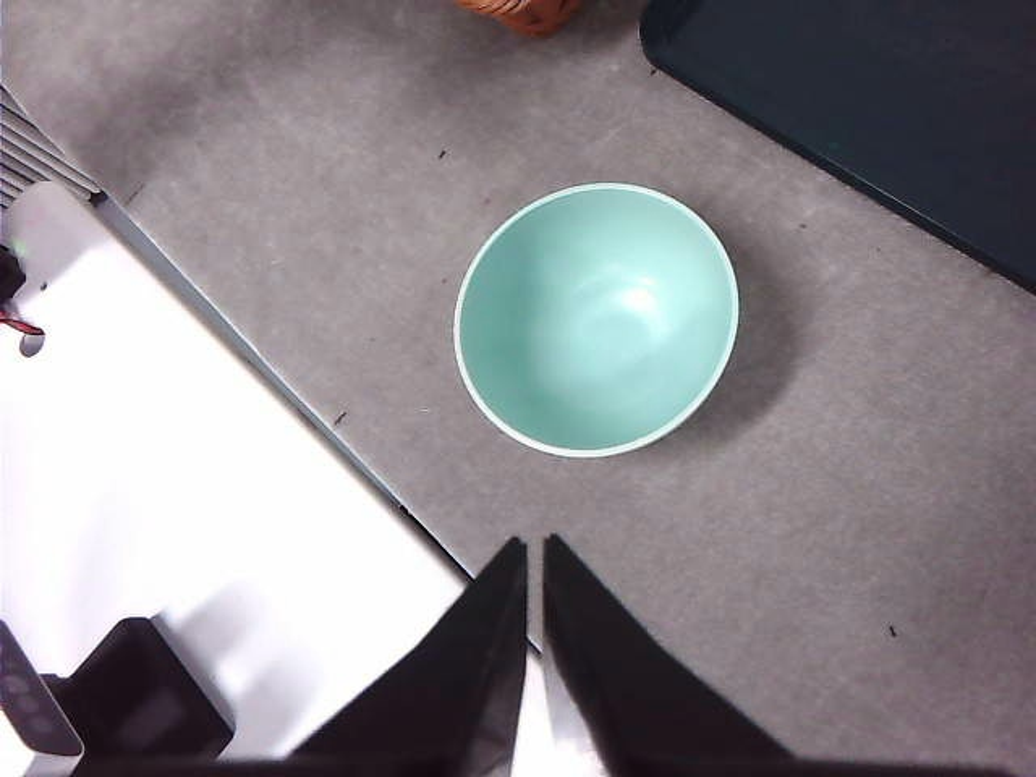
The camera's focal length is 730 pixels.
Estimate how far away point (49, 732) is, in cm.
26.2
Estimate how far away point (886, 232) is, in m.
0.333
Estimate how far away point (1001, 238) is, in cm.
31.4
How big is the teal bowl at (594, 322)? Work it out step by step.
Physical size ~ 12.3 cm
Edges: (455, 319), (737, 319)
Size in the image = 737 - 455 = 282 px
